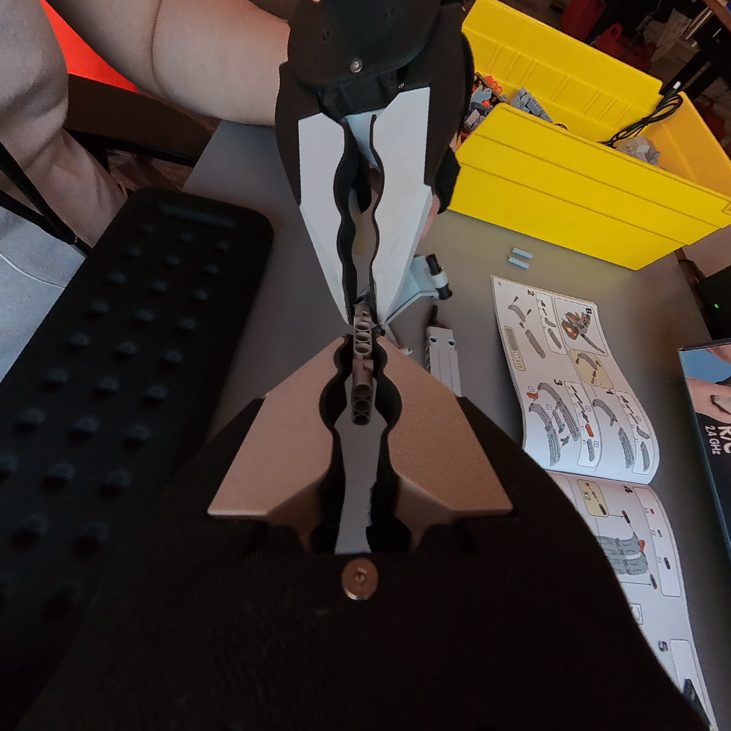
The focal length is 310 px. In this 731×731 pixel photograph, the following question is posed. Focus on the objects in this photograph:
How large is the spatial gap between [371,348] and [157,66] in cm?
32.4

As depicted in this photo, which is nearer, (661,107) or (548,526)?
(548,526)

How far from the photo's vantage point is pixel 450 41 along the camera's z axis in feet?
0.420

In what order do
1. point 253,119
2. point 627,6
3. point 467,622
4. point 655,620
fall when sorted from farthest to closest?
point 627,6 > point 253,119 > point 655,620 > point 467,622

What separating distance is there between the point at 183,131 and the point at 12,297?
12.98 inches

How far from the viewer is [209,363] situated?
17.8 cm

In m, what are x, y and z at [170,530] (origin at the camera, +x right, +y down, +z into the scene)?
(-0.039, 0.033, 0.061)

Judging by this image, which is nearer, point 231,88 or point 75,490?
point 75,490

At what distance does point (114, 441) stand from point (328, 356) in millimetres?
120

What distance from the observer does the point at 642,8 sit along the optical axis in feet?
7.433

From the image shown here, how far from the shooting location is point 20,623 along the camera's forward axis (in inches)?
4.65

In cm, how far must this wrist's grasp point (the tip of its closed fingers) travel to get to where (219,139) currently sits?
26.3

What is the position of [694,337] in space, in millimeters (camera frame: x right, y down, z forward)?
(379, -33, 353)

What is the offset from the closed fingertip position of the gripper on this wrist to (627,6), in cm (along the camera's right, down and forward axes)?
(200.0, -273.0, 218.9)

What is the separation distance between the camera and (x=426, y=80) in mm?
132

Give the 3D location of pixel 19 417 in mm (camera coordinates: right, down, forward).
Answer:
(-162, 25, 144)

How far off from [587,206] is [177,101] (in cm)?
39.6

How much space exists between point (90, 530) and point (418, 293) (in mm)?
190

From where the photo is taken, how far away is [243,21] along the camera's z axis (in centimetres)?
23.3

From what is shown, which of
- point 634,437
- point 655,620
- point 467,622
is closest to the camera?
point 467,622

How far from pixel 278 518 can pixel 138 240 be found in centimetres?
21.4

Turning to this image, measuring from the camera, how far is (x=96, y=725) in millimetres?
37

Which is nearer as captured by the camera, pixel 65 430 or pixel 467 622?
pixel 467 622

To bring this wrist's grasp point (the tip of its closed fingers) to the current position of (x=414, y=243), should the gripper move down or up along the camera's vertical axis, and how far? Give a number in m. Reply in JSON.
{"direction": "up", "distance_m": 0.044}

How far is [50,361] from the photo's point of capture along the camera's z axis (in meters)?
0.156

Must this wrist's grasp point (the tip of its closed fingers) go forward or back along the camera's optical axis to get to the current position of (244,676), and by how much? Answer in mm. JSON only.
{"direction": "back", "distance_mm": 113}

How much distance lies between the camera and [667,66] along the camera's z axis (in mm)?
3132
